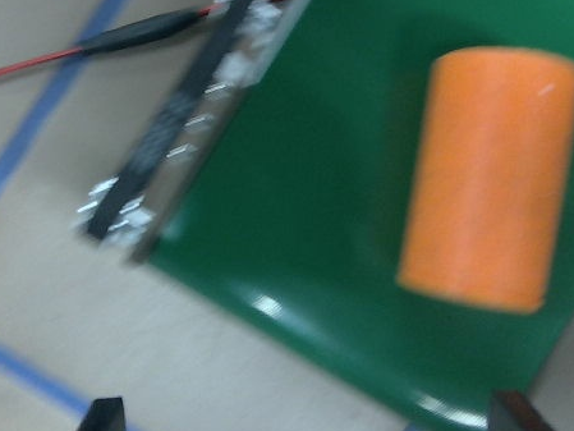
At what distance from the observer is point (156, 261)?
21.4 cm

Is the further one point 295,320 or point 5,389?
point 5,389

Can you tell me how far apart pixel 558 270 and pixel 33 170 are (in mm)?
230

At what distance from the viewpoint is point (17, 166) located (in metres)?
0.27

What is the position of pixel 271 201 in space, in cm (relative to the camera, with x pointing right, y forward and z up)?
(-0.6, 21.5, 0.5)

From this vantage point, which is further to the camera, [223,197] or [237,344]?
[237,344]

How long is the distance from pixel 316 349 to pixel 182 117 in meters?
0.10

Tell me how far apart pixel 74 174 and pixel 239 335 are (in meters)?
0.11

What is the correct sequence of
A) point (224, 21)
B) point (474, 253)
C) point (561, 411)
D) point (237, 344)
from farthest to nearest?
point (561, 411)
point (237, 344)
point (224, 21)
point (474, 253)

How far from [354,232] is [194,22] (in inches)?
5.15

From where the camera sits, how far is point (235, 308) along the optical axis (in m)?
0.22

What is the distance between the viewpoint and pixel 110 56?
0.27m

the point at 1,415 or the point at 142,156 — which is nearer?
the point at 142,156

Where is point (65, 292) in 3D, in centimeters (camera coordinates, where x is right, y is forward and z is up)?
(-10.6, 28.1, -3.7)

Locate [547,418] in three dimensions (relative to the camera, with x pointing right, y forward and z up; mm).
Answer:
(136, 321, -106)

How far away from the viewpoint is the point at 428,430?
0.770 ft

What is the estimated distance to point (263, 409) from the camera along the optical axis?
0.982 ft

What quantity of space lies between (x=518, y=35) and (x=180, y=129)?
0.13m

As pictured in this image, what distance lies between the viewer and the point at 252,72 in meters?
0.21

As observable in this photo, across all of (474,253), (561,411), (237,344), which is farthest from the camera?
(561,411)

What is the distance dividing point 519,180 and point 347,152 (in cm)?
6.0

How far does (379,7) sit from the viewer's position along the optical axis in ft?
0.70

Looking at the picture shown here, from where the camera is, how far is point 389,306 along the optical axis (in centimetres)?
22.4
